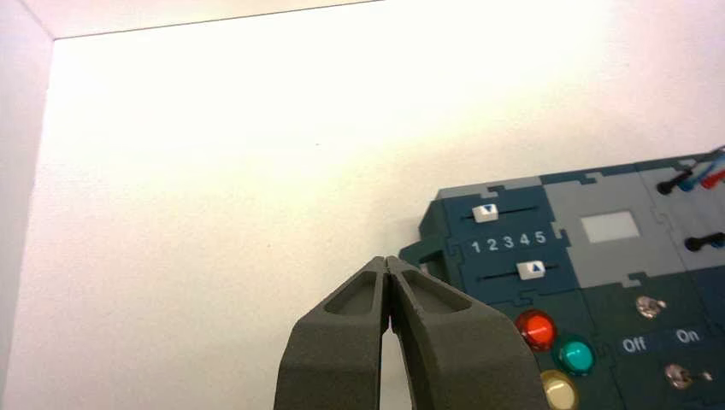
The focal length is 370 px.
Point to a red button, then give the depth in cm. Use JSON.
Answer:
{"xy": [538, 329], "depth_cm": 29.0}

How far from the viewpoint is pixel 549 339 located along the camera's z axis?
288 mm

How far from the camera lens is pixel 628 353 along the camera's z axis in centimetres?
29.2

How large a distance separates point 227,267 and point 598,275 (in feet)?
1.17

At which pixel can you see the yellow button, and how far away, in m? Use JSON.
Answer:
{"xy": [559, 390], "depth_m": 0.276}

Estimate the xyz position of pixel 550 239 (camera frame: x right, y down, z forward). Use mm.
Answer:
(167, 28, 326)

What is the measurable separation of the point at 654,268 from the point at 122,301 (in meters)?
0.51

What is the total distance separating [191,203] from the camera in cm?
42.5

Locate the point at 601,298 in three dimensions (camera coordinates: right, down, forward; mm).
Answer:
(201, 76, 308)

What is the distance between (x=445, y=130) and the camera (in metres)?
0.47

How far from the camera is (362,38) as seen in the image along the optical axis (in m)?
0.52

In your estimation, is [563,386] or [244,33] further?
[244,33]

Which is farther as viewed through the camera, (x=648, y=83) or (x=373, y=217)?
(x=648, y=83)

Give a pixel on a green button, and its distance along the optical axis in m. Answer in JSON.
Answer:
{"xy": [574, 356], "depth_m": 0.282}

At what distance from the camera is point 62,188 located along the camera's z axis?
0.43 m

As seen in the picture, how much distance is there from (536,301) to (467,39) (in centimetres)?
38.8

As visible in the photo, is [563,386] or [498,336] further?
[563,386]

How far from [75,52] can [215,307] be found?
42.1cm

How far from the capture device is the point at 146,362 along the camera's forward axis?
0.36 meters

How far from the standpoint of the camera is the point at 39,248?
15.85 inches
